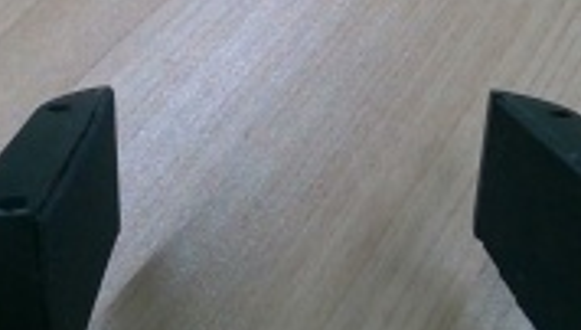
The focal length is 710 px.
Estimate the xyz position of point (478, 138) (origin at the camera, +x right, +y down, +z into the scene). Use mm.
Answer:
(34, -5, 131)

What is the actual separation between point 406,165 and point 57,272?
0.238 feet

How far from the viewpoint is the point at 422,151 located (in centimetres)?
12.9

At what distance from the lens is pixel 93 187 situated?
0.272ft

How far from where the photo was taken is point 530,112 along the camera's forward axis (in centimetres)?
9.1

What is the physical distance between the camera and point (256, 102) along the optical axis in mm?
131

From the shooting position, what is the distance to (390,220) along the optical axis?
123mm

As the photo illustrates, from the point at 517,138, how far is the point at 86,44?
0.084 metres

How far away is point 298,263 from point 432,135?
0.114 ft

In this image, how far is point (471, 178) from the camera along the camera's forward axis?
12.7 centimetres

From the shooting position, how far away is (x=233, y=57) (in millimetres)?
136

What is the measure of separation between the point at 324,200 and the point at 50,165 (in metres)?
0.059

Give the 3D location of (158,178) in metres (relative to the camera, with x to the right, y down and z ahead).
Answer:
(-0.023, 0.002, 0.123)

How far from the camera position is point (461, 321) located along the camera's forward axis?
0.116 meters

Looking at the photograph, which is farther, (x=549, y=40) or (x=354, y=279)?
(x=549, y=40)

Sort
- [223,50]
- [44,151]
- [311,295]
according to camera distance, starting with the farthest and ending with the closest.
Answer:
1. [223,50]
2. [311,295]
3. [44,151]

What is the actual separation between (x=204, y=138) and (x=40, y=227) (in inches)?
2.48

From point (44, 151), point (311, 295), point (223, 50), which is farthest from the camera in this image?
point (223, 50)

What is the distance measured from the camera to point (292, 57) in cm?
13.7

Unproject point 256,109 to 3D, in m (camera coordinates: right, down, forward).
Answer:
(-0.007, -0.010, 0.131)

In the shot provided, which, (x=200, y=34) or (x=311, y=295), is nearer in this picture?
(x=311, y=295)

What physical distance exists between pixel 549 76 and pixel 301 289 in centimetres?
6.4
